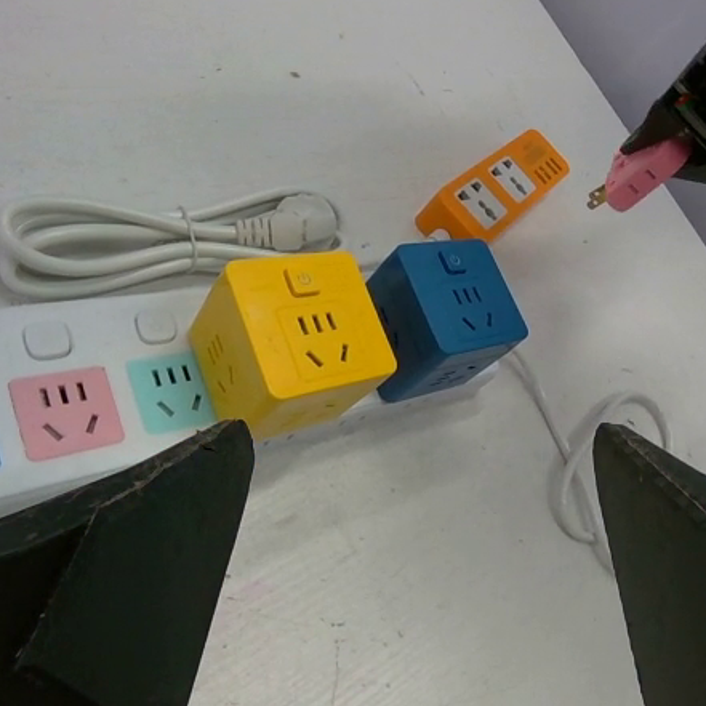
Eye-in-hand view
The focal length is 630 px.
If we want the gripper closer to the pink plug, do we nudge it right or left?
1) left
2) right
2)
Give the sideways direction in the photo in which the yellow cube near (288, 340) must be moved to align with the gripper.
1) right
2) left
1)
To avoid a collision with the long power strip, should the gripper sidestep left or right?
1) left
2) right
2)
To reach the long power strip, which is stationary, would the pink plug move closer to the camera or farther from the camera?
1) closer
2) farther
1)
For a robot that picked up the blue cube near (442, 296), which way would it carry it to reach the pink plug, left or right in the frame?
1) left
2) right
2)
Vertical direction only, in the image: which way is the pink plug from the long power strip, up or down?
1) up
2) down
1)
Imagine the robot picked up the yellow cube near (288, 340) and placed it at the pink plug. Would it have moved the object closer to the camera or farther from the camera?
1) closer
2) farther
2)
